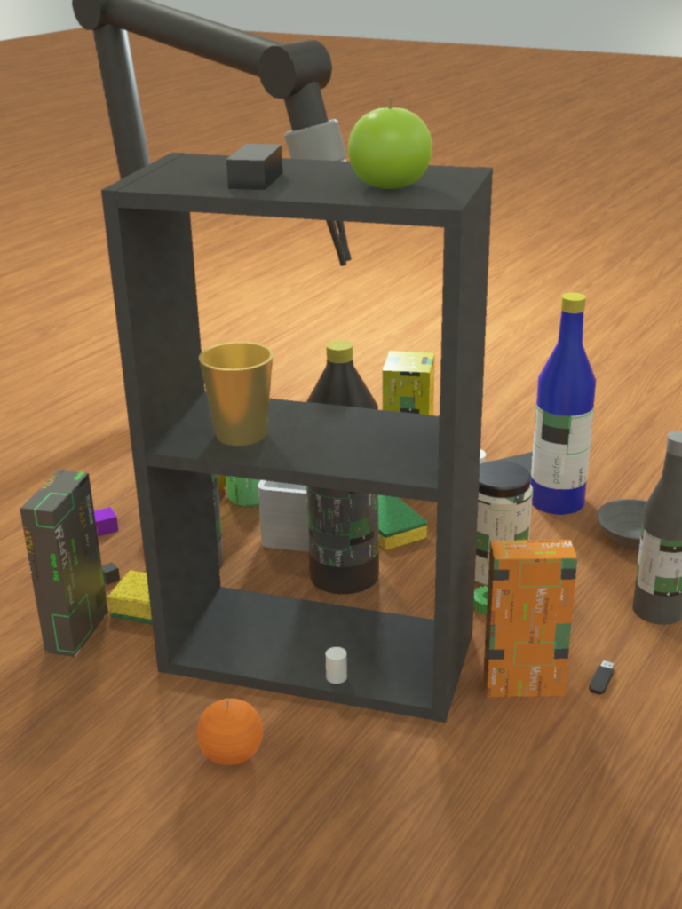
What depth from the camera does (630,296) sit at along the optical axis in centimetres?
230.8

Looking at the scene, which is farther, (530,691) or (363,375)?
(363,375)

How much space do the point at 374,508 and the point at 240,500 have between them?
0.281 meters

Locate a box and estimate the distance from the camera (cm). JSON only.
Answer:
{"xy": [65, 562], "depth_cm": 122.0}

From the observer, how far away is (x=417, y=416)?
46.19 inches

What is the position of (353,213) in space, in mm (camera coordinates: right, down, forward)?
(11, -203, 937)

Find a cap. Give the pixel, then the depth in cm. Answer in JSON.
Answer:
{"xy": [336, 665], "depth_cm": 118.4}

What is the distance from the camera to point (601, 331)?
2.133m

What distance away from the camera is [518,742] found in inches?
44.49

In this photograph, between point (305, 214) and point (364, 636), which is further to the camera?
point (364, 636)

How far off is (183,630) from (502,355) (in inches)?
38.76

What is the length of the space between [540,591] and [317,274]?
4.811ft

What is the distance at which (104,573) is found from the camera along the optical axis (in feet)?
4.565

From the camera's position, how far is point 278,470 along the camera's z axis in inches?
42.34

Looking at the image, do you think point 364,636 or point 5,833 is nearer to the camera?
point 5,833

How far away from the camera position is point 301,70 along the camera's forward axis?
134.1cm

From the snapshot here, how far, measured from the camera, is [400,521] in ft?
4.824

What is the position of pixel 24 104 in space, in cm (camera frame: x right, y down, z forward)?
(-126.1, -139.6, 443.8)

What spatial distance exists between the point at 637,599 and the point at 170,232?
682 mm
